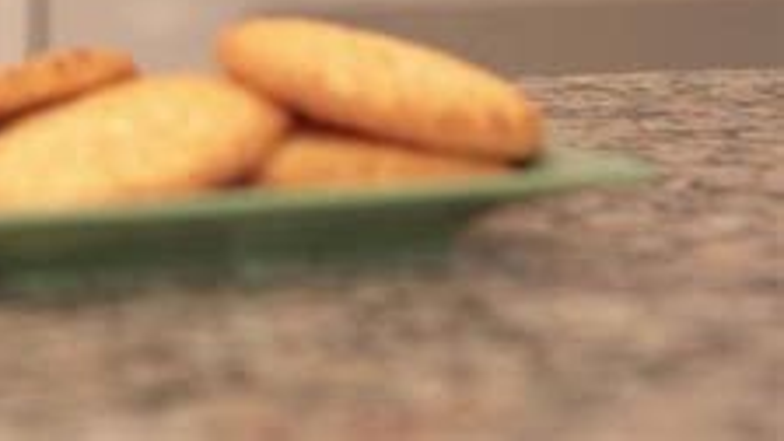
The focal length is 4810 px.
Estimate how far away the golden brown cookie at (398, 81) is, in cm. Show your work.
Edge pixels: (216, 46), (544, 128)
True size: about 6.0 cm
Size in the image = sqrt((544 - 216)^2 + (128 - 46)^2) = 338 px
Distance from the camera = focal length * true size / size in the image = 4810 * 6.0 / 338 = 85.4 cm
